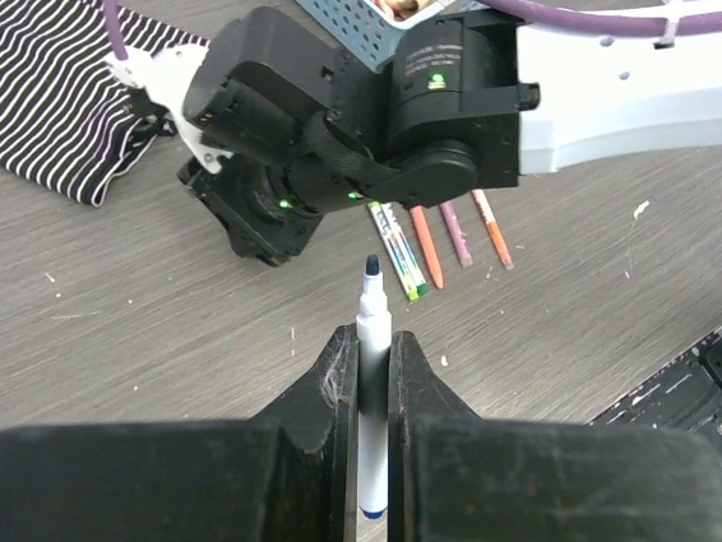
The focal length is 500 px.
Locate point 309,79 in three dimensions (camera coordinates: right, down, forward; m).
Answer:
(-0.024, -0.089, 0.233)

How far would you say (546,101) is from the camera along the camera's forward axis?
0.209 m

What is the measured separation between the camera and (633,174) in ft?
1.895

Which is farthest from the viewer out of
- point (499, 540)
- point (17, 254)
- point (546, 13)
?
point (17, 254)

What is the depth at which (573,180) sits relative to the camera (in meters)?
0.557

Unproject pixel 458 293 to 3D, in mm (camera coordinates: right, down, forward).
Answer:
(94, 22, 479)

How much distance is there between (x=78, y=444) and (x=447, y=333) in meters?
0.441

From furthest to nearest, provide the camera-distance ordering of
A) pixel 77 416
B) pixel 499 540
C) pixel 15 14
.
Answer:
pixel 15 14
pixel 77 416
pixel 499 540

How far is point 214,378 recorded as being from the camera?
16.16 inches

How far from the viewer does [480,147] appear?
22.6 cm

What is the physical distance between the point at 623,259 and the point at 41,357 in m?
0.556

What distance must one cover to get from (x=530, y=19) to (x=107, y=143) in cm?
37.3

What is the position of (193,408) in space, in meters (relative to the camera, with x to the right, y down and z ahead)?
(-0.134, 0.110, 0.399)

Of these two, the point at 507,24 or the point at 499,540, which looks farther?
the point at 507,24

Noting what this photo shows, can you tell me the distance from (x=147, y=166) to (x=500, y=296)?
1.172 feet

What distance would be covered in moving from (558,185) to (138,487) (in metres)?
0.578

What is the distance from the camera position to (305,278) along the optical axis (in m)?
0.456

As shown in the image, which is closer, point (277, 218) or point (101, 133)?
point (277, 218)

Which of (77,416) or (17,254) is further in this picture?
(17,254)

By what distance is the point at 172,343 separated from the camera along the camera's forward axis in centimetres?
41.5

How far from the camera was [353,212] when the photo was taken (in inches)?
19.32

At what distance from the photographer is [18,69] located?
18.43 inches

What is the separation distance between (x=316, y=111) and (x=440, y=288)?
10.71 inches
